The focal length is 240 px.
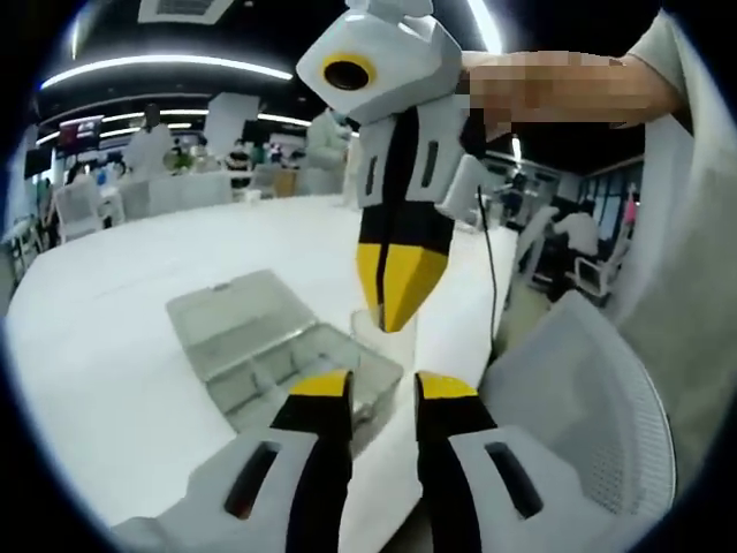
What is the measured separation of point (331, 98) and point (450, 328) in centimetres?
37.7

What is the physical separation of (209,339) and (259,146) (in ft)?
12.707

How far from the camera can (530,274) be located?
262.9 cm

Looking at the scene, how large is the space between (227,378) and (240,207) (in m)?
1.008

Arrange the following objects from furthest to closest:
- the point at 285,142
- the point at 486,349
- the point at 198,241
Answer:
the point at 285,142
the point at 198,241
the point at 486,349

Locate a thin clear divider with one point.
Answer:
(370, 327)

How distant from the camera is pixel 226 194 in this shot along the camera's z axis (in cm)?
101.0

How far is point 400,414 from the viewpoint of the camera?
0.755 feet

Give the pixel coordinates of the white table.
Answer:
(127, 323)

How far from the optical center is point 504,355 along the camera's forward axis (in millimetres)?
302

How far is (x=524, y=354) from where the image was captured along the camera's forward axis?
0.257 metres

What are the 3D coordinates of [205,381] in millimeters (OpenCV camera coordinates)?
(-159, 105, 165)

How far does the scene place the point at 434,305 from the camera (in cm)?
45.9

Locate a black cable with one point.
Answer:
(492, 265)

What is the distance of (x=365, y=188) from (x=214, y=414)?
25.6 centimetres

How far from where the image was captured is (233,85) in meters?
3.010

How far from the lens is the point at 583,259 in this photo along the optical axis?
1.818 m

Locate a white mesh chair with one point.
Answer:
[587, 393]

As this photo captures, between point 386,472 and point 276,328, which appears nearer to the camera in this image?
point 386,472

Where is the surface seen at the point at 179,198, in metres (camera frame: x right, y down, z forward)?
(-0.915, -0.317, 0.807)

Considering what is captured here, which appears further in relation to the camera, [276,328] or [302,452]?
[276,328]
